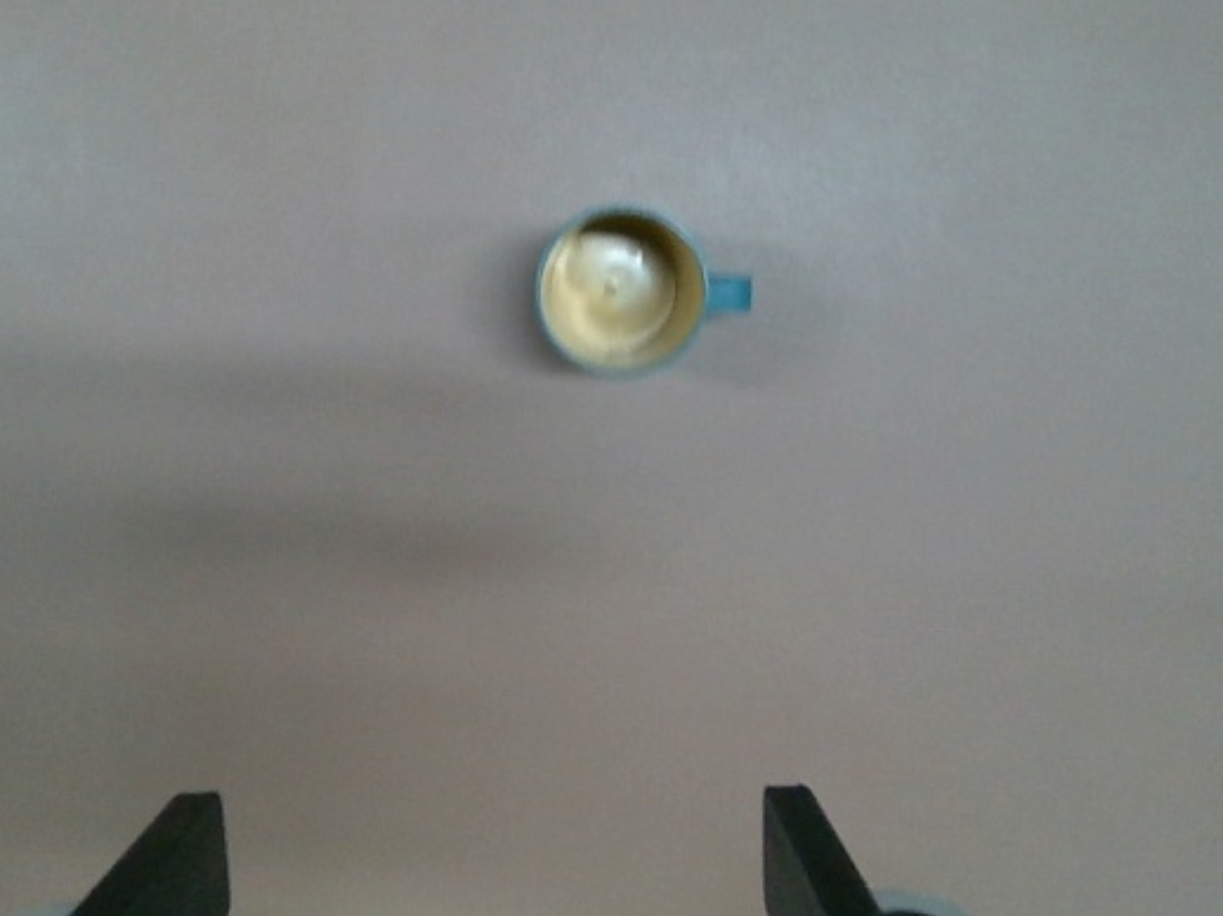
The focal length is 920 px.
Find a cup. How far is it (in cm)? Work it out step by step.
Pixel: (629, 289)
Edge pixels: (552, 241), (689, 341)
Apparent size = sqrt((689 - 552)^2 + (341 - 241)^2) = 170 px
Real size ≈ 9.4 cm
Distance = focal length * real size / apparent size = 920 * 9.4 / 170 = 50.9 cm
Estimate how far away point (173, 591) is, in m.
0.569
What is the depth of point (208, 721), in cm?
58.8
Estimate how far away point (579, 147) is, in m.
0.508
